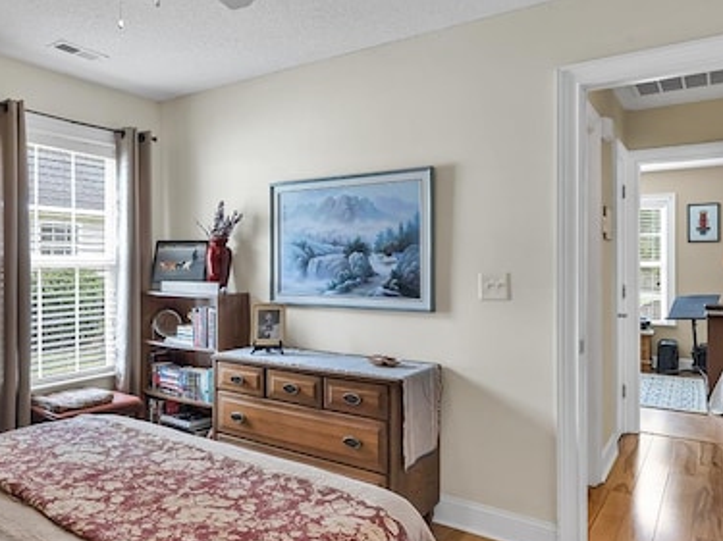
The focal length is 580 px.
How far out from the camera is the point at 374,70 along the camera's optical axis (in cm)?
337

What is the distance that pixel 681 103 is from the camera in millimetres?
4699

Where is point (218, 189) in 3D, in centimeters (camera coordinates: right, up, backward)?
(-100, 56, -394)

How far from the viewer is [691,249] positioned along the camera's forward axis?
26.0 feet

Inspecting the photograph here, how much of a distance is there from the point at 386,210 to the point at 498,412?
1.21 meters

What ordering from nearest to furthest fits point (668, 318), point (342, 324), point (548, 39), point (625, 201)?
point (548, 39)
point (342, 324)
point (625, 201)
point (668, 318)

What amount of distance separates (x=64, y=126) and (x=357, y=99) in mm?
1852

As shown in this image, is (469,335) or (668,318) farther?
(668,318)

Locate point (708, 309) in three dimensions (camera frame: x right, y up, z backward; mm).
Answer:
(3315, -388, -6320)

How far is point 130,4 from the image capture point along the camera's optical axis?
2624 millimetres

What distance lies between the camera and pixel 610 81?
2855 mm

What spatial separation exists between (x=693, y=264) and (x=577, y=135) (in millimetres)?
5858

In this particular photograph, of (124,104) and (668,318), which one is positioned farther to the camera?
(668,318)

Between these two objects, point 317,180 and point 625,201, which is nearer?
point 317,180

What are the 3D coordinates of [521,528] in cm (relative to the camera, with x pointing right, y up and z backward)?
(76, -126, -297)

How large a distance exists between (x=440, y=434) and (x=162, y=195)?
2.58 meters

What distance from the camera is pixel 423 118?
325 cm

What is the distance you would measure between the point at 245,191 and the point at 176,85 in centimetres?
87

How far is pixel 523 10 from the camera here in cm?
300

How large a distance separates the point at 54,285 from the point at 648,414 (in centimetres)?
508

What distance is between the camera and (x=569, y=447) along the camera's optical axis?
9.48 feet

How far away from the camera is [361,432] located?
2821 millimetres

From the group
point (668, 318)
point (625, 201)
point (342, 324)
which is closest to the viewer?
point (342, 324)
